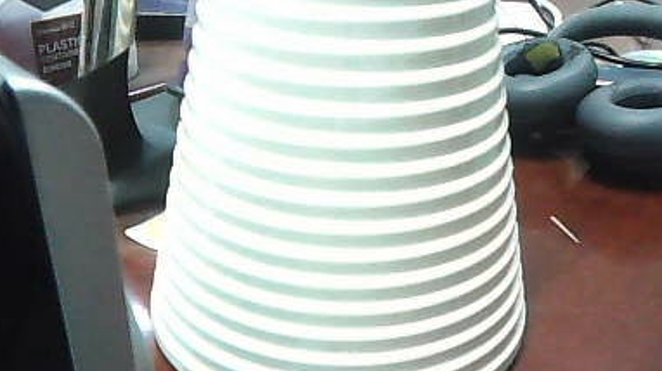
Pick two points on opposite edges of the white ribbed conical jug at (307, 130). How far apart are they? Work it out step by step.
Physical size ≈ 12.1 cm
Edge pixels: (181, 130), (506, 130)
Size in pixels = 506 - 181 = 325 px
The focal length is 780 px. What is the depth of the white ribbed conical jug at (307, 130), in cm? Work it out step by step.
Depth = focal length · physical size / size in pixels = 780 · 12.1 / 325 = 29.0 cm
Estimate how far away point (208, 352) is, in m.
0.295
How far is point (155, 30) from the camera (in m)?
0.712
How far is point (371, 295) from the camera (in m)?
0.274
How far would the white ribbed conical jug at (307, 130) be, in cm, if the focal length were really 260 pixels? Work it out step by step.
Depth = focal length · physical size / size in pixels = 260 · 12.1 / 325 = 9.7 cm
